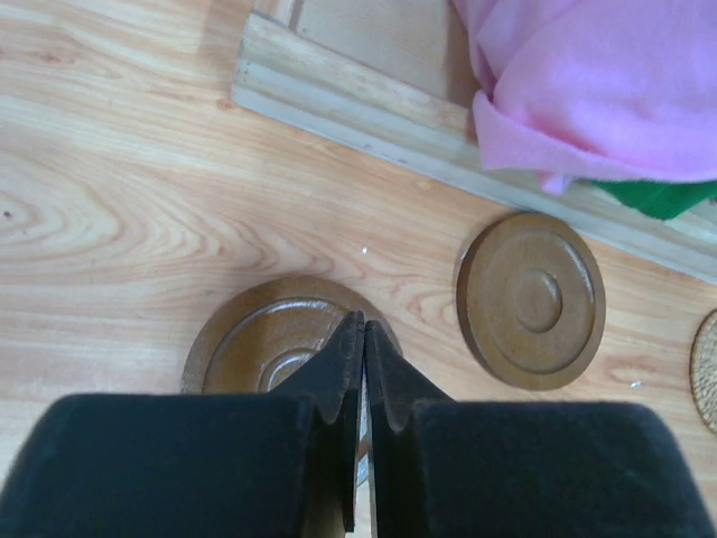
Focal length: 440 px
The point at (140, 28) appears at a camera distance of 20.6 centimetres.
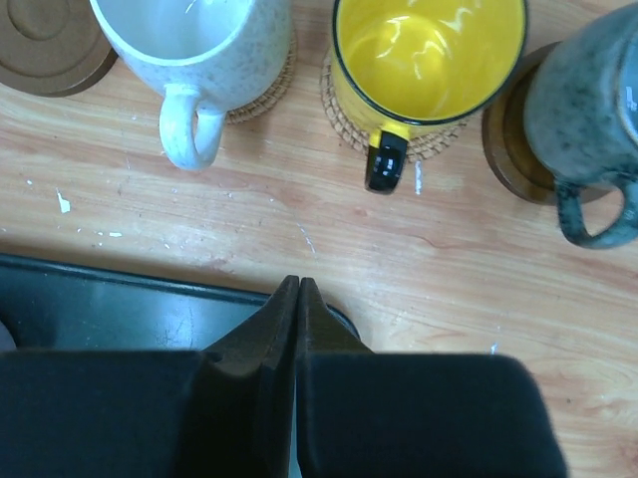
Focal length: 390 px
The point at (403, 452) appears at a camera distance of 2.9 centimetres.
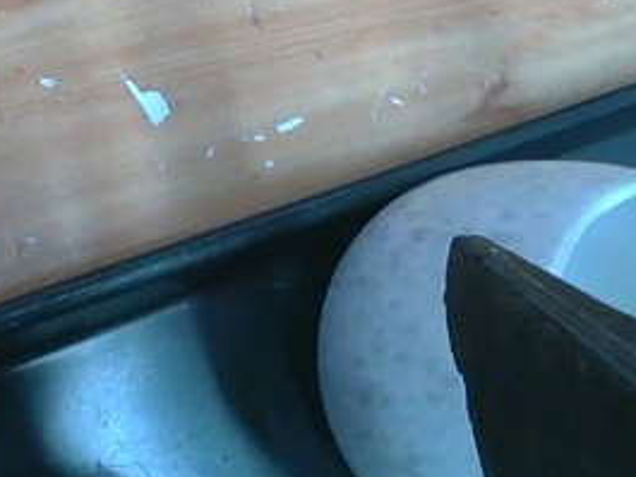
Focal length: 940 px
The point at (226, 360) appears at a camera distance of 24.3 centimetres.
